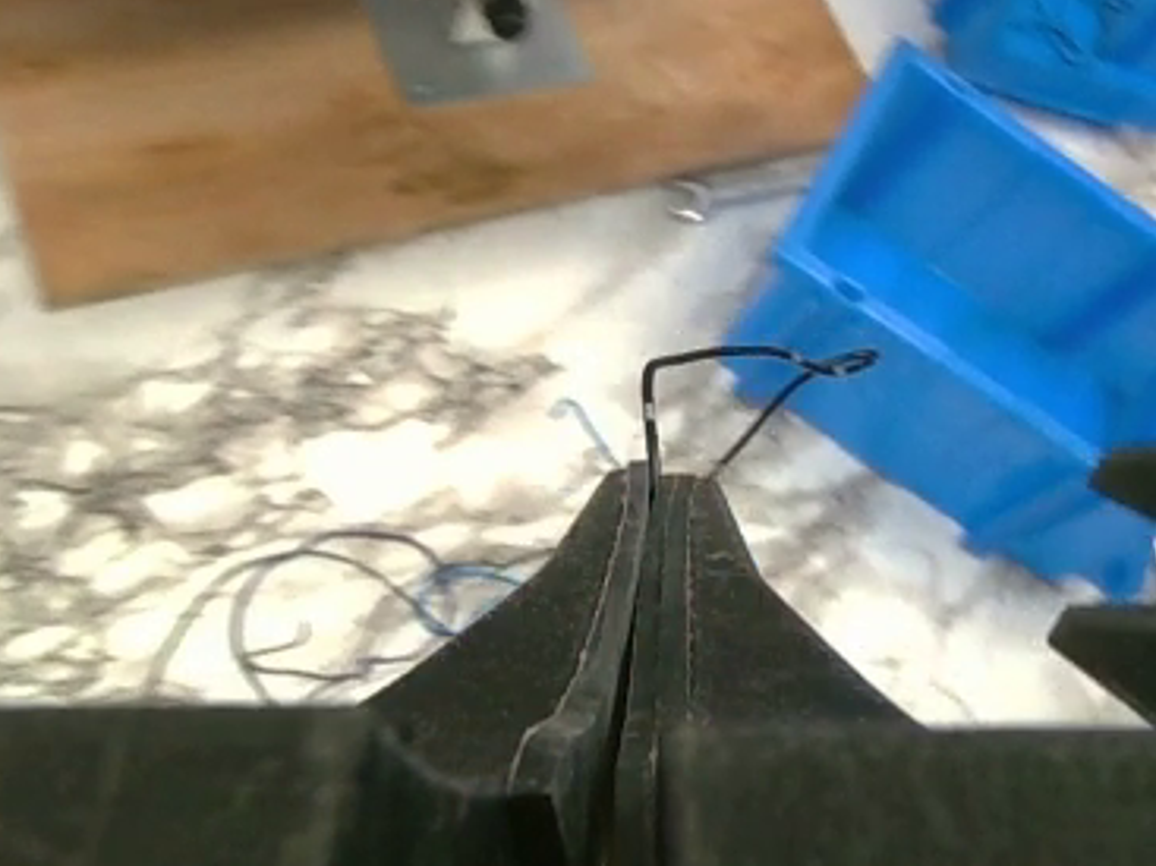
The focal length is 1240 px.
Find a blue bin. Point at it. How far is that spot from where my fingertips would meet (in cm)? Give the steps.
Where the fingertips would meet: pixel (664, 504), depth ~ 14.9 cm
Blue bin: pixel (1041, 319), depth ~ 67.1 cm
Forward = object depth - fingertip depth = 67.1 - 14.9 = 52.2 cm
Right of the fingertips ~ 18.2 cm
Down from the fingertips ~ -3.5 cm
Straight-line distance = sqrt(forward**2 + right**2 + down**2) = sqrt(52.2**2 + 18.2**2 + (-3.5)**2) = 55.4 cm
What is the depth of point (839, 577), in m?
0.578
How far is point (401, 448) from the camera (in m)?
0.525
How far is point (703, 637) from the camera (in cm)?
9.2
